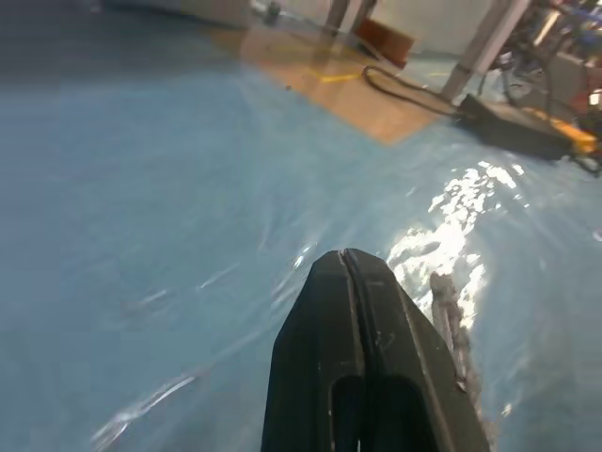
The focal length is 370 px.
> For the surface at x=589, y=394 and the surface at x=299, y=356, whose distance to the camera is larger?
a) the surface at x=589, y=394
b) the surface at x=299, y=356
a)
> Find the distance between the surface at x=190, y=424 and the camera.
a) 65 millimeters
b) 131 millimeters
c) 263 millimeters
d) 33 millimeters
b)
> Please tell me the depth of the surface at x=89, y=211 as seen from the camera.
a) 194 millimeters
b) 95 millimeters
a)
> closest to cam between the surface at x=142, y=393 and the surface at x=151, y=234?
a) the surface at x=142, y=393
b) the surface at x=151, y=234
a)
> Camera-to-surface at x=451, y=162 range?
a) 236 millimeters
b) 1573 millimeters
c) 444 millimeters
d) 836 millimeters
c)
> The surface at x=451, y=162 to the surface at x=142, y=393, how far?
a) 807 millimeters
b) 215 millimeters
c) 1564 millimeters
d) 417 millimeters
d)
